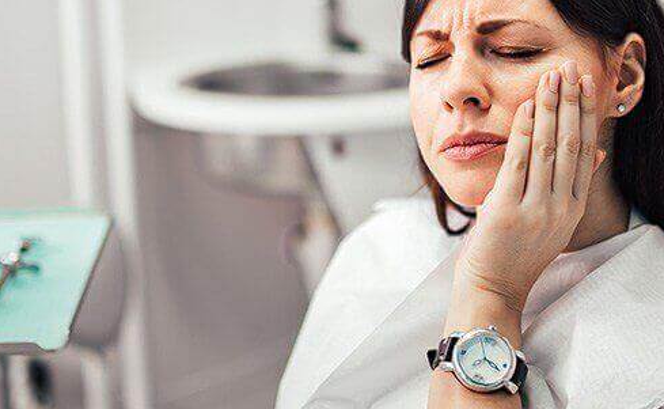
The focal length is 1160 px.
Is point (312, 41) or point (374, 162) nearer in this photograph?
point (374, 162)

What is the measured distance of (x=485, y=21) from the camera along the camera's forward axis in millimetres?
1101

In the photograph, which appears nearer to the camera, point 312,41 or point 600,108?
point 600,108

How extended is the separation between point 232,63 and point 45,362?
72cm

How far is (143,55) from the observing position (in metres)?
2.34

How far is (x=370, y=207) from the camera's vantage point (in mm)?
2124

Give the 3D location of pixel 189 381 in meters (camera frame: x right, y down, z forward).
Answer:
(-0.32, 0.40, 2.59)

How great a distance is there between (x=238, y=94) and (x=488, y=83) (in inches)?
47.9

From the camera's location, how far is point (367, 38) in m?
2.58

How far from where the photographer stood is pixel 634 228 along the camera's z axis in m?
1.17

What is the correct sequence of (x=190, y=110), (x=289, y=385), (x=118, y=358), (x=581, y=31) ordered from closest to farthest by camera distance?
(x=581, y=31), (x=289, y=385), (x=190, y=110), (x=118, y=358)

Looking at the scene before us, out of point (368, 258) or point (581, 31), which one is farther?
point (368, 258)

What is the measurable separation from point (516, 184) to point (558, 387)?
192 millimetres

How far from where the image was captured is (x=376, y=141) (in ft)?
6.81

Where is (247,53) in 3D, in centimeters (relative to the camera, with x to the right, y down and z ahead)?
(-18, -32, 245)

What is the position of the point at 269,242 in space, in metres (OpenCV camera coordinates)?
(-0.14, 0.09, 2.66)

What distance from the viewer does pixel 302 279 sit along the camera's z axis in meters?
2.65

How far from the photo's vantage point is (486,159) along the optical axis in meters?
1.10

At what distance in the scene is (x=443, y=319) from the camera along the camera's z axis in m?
1.22

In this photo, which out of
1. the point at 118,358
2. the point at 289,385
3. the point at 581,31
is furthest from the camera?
the point at 118,358

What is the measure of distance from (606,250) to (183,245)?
1483 mm

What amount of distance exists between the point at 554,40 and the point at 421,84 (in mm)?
148

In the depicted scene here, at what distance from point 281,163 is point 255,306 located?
0.69 meters
